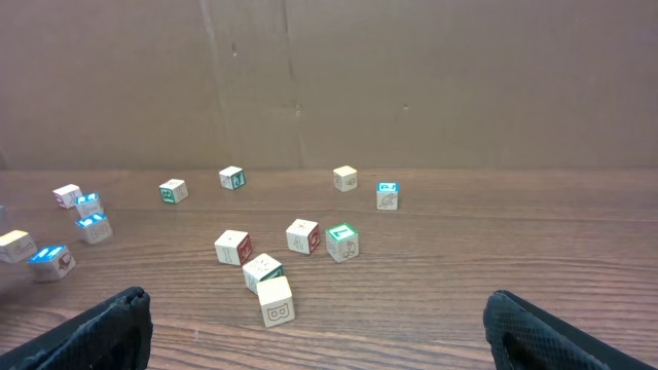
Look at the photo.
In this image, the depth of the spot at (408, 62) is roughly 54 cm.
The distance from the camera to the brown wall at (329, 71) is 56 cm.
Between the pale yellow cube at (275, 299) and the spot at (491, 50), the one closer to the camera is the pale yellow cube at (275, 299).
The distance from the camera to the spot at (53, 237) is 49 cm.
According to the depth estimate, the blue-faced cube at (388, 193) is 48 cm from the camera.
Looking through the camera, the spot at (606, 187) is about 50 cm away.
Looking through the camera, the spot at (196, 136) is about 67 cm away.
